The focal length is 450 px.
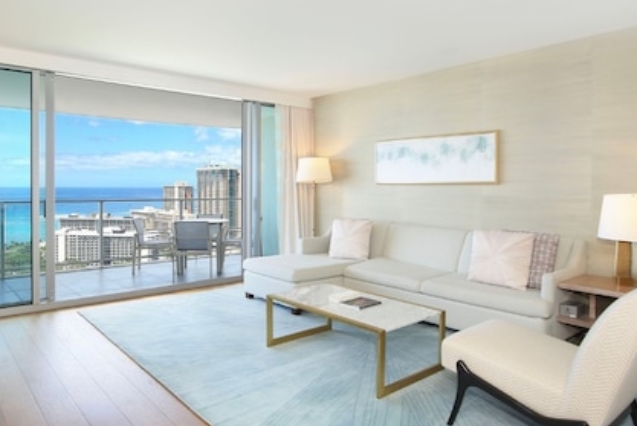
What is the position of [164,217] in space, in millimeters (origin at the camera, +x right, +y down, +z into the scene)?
(-2468, 73, 6990)

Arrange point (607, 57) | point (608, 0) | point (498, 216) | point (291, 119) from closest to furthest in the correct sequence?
point (608, 0)
point (607, 57)
point (498, 216)
point (291, 119)

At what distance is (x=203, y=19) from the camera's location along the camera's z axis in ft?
10.4

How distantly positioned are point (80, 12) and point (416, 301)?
3.47m

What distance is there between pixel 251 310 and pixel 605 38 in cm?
371

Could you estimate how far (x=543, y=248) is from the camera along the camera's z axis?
3.89 metres

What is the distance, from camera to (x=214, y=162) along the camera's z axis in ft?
26.4

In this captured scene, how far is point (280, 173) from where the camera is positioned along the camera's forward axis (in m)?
5.94

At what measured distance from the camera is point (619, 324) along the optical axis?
6.31 ft

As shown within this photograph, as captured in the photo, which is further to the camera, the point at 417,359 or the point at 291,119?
the point at 291,119

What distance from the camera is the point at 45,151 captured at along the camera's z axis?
13.4 ft

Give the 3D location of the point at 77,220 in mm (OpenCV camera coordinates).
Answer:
(-3444, 111, 6118)

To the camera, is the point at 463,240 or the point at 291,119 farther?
the point at 291,119

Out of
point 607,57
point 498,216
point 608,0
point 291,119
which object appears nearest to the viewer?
point 608,0

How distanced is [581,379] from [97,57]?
14.1 feet

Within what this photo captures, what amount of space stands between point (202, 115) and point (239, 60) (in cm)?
299

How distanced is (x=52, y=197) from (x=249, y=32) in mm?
2476

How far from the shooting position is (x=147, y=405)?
2.47 meters

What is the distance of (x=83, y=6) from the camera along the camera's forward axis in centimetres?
285

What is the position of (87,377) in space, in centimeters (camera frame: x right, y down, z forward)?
(-147, 105, 277)

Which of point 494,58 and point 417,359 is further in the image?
point 494,58

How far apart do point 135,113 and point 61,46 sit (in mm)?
2603

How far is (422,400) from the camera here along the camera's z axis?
2696 mm
